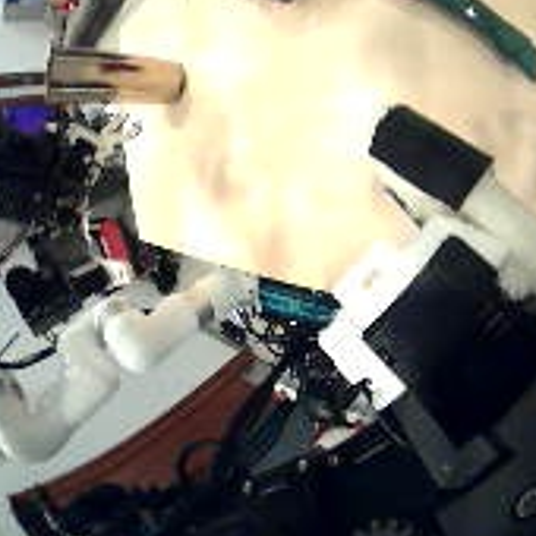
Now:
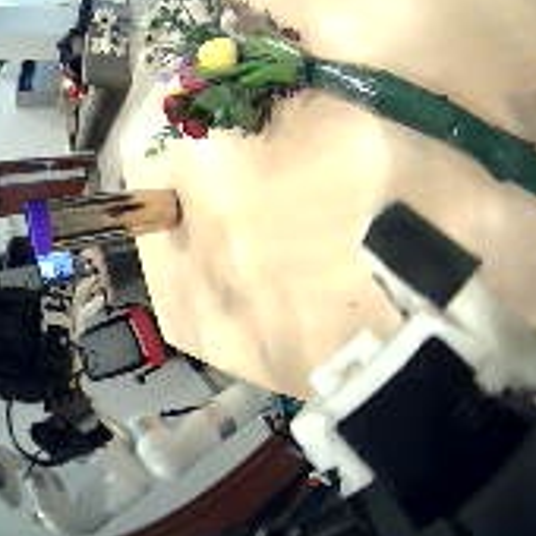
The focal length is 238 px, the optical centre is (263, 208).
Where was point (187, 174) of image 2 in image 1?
[200, 42]
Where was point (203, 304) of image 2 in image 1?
[192, 184]
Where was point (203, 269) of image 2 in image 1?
[199, 144]
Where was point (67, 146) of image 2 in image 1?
[49, 60]
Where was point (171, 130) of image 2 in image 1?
out of view
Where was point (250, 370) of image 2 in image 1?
[235, 254]
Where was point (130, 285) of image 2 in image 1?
[102, 202]
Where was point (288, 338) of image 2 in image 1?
[285, 208]
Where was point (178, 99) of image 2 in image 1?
out of view
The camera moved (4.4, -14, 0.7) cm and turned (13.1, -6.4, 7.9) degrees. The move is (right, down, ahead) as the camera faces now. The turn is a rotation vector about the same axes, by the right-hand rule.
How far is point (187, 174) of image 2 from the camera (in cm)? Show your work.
Match in image 1: (200, 42)
Lens distortion: too large to triangulate
Estimated depth: about 50.5 cm
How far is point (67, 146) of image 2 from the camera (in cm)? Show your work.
Match in image 1: (49, 60)
Lens distortion: too large to triangulate
Estimated depth: about 313.5 cm
